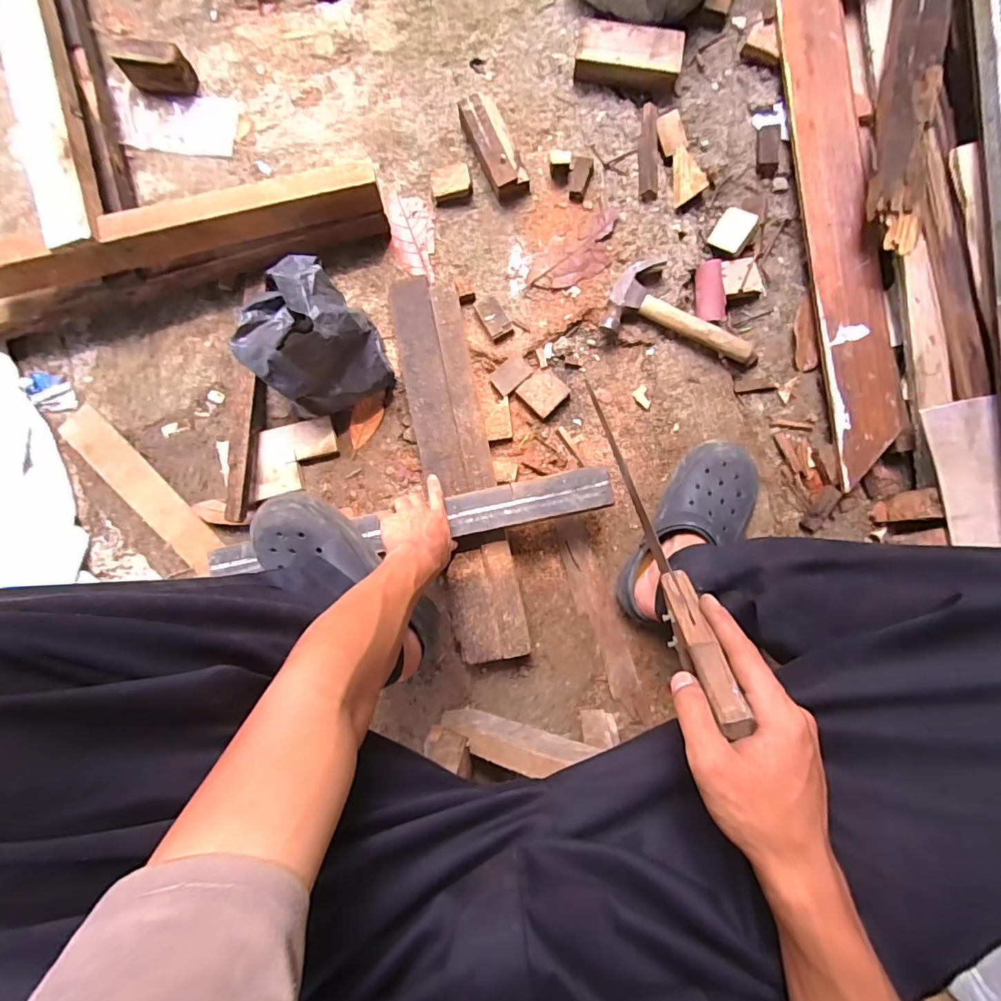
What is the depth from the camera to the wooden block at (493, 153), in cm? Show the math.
Opposite edges: (470, 94), (517, 198)
Real size across the line of sight ≈ 16.9 cm
Apparent size = √((517 − 470)² + (198 − 94)²) = 114 px
Focal length ≈ 510 px
Distance from the camera = focal length × real size ÷ apparent size = 510 × 16.9 ÷ 114 = 75.6 cm
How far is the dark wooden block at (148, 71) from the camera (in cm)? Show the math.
Opposite edges: (115, 64), (194, 70)
Real size across the line of sight ≈ 12.4 cm
Apparent size = √((194 − 115)² + (70 − 64)²) = 79 px
Distance from the camera = focal length × real size ÷ apparent size = 510 × 12.4 ÷ 79 = 80.1 cm
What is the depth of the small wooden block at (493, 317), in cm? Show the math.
Opposite edges: (481, 299), (504, 338)
Real size across the line of sight ≈ 6.8 cm
Apparent size = √((504 − 481)² + (338 − 299)²) = 45 px
Distance from the camera = focal length × real size ÷ apparent size = 510 × 6.8 ÷ 45 = 77.1 cm
